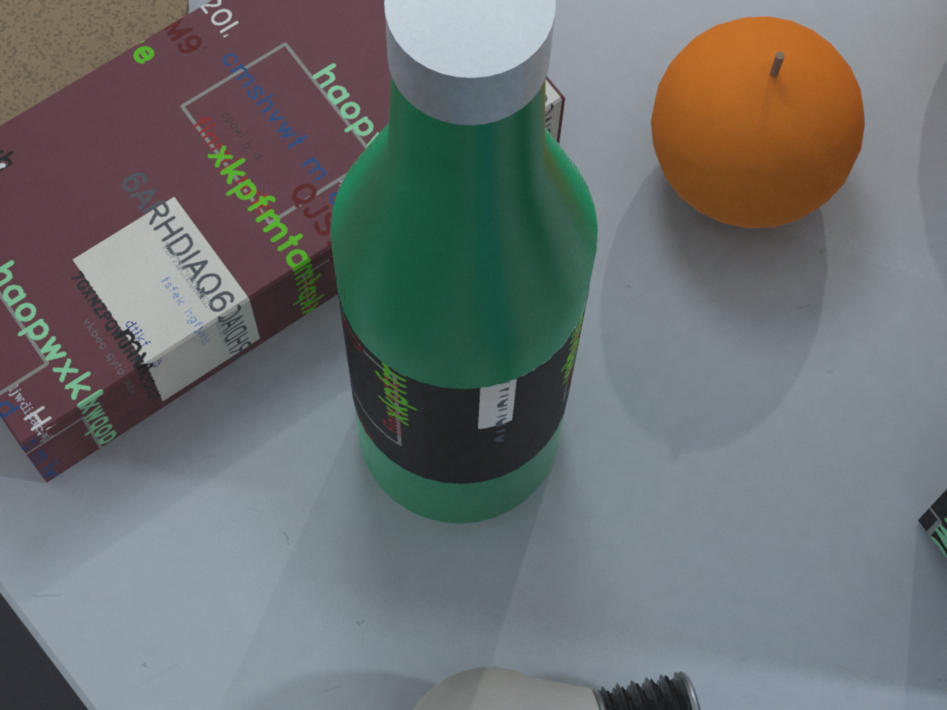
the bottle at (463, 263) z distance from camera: 36.4 cm
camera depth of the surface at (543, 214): 36.5 cm
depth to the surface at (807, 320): 53.9 cm
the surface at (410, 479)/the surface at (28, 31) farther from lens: the surface at (28, 31)
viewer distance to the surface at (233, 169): 51.5 cm
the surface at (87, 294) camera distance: 50.0 cm
